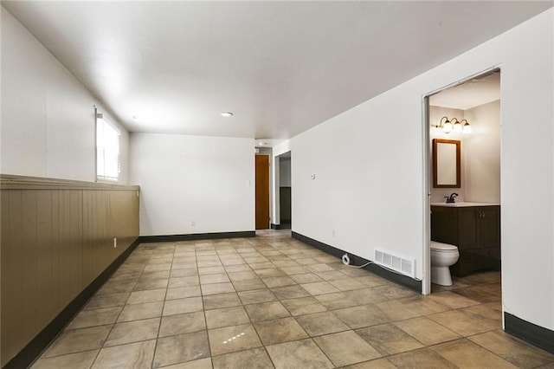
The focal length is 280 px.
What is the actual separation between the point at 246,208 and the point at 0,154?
4.79 m

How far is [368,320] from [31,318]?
2348 millimetres

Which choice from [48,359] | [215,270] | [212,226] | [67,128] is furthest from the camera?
[212,226]

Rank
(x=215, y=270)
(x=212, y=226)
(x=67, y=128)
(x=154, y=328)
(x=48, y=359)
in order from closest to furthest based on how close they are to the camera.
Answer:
(x=48, y=359)
(x=154, y=328)
(x=67, y=128)
(x=215, y=270)
(x=212, y=226)

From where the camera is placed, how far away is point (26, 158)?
76.7 inches

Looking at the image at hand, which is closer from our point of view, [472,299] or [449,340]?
[449,340]

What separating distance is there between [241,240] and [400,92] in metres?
4.21

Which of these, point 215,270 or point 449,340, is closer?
point 449,340

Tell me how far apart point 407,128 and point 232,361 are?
2.71 metres

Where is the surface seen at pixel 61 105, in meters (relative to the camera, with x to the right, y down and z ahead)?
(-1.97, -0.72, 2.51)

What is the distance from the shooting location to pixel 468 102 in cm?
387

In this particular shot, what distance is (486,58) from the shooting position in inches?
87.2

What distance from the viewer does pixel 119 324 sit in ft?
7.29

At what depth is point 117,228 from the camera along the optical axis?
12.6ft

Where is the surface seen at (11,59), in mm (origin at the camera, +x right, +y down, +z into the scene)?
(-1757, -828, 1827)

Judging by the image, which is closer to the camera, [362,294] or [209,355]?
[209,355]

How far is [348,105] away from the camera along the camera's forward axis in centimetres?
385

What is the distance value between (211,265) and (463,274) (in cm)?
331

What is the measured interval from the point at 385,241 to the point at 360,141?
1.37 m

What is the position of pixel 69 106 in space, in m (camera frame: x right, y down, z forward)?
(-2.03, -0.77, 2.70)

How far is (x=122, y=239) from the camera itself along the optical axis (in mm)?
4125

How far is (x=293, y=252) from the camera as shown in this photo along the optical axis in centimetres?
479

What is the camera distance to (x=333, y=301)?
2660 millimetres
